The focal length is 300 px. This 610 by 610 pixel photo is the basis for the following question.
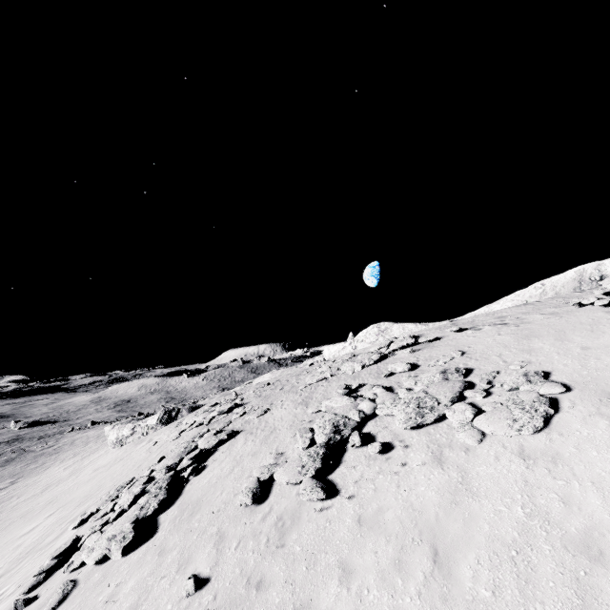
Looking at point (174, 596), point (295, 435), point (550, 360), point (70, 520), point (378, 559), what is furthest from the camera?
point (70, 520)

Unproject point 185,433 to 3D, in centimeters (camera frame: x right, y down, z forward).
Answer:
(-855, 916, 2180)

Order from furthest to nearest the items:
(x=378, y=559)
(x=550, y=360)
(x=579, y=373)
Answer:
(x=550, y=360)
(x=579, y=373)
(x=378, y=559)

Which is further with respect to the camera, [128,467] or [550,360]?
[128,467]

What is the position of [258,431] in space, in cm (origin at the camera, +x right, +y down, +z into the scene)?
(-227, 621, 1499)

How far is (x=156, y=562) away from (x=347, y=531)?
5920 millimetres

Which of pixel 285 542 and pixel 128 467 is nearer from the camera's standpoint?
pixel 285 542

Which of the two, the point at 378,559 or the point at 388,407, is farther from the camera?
the point at 388,407

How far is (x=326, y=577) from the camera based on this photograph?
6613 mm

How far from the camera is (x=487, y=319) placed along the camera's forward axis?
17719mm

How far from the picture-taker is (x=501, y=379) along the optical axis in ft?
33.1

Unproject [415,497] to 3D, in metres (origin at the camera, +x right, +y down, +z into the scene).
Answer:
(2.75, 4.80, 7.63)

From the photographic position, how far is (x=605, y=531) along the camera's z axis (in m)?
5.44

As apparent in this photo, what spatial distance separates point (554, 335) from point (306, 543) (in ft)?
37.9

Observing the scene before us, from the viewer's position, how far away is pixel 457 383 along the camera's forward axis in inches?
426

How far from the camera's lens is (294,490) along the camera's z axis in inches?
380

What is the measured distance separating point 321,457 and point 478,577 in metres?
5.28

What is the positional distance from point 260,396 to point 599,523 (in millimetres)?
19250

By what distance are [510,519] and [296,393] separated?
13.5 metres

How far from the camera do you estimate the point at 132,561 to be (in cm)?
946

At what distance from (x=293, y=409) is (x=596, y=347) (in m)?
12.5

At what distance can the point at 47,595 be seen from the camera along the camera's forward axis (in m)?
9.88

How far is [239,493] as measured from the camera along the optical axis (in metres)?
10.5
